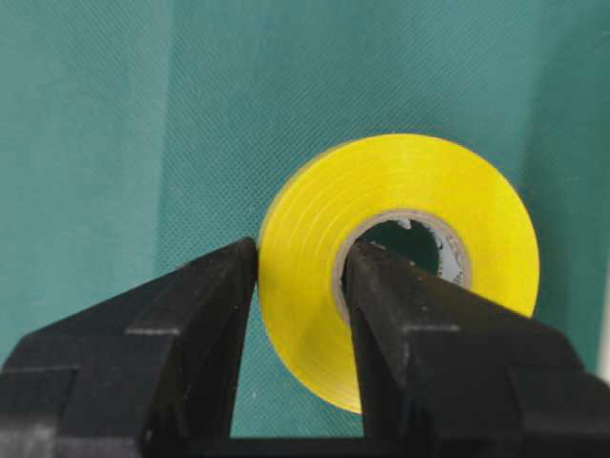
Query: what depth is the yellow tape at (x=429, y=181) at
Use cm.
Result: Roughly 15.0 cm.
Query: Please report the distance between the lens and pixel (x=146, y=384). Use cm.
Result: Pixel (x=146, y=384) sits about 8.0 cm away.
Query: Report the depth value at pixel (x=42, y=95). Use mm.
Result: It's roughly 187 mm from the lens.
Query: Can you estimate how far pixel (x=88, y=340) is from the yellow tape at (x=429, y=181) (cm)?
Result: Approximately 9.2 cm.
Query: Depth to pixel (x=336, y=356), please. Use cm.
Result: I'd say 15.1 cm.
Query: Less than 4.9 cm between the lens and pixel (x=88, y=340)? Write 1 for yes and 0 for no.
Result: 0
